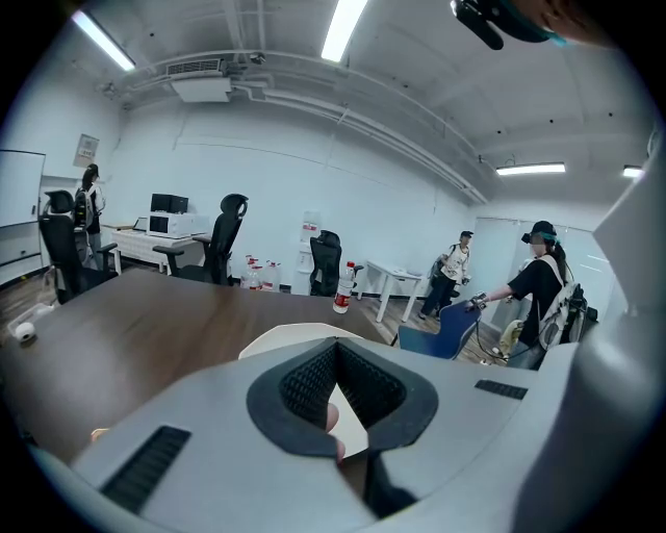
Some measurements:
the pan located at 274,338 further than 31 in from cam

No.

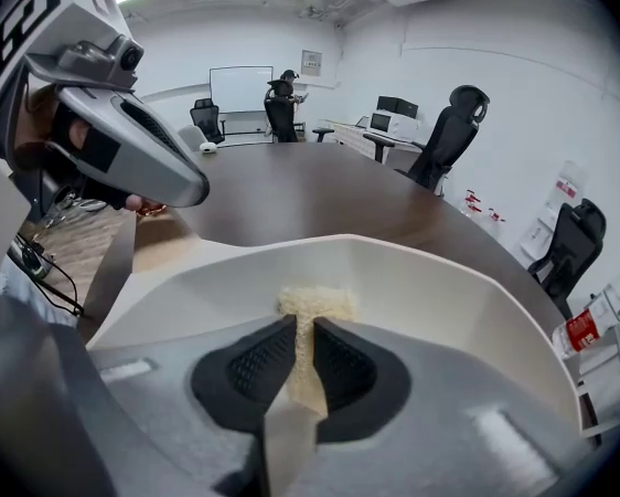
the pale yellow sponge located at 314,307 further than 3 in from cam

Yes.

